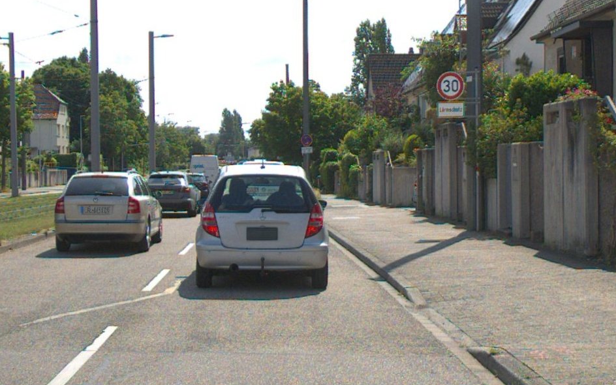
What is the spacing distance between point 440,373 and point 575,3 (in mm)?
26632

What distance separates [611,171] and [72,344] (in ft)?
31.1

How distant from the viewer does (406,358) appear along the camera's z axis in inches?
344

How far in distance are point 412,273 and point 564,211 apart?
164 inches

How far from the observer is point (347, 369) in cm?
823

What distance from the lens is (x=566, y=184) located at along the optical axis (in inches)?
697

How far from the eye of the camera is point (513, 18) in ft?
139

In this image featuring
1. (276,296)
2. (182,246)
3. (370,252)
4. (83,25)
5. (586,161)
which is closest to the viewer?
(276,296)

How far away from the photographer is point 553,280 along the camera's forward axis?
44.3 feet

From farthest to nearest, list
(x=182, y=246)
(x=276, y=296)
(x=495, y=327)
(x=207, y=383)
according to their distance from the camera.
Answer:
(x=182, y=246) → (x=276, y=296) → (x=495, y=327) → (x=207, y=383)

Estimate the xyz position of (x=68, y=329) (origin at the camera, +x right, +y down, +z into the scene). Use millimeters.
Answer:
(-2295, 1248, 10098)

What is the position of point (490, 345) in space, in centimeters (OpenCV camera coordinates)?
(156, 125, 908)

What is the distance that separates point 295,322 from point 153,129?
162 feet

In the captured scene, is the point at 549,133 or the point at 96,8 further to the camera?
the point at 96,8

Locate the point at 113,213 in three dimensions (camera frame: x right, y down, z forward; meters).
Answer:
(-3.47, 0.36, 18.69)

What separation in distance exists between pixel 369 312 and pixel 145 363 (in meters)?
3.75

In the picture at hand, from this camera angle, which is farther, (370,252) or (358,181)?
(358,181)

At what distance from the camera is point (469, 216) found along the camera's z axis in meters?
23.7

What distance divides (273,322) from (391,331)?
129 centimetres

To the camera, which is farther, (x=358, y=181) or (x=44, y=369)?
(x=358, y=181)

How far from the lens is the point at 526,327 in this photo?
1028 centimetres

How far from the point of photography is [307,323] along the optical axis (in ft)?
35.1

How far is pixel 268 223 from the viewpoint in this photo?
1312cm
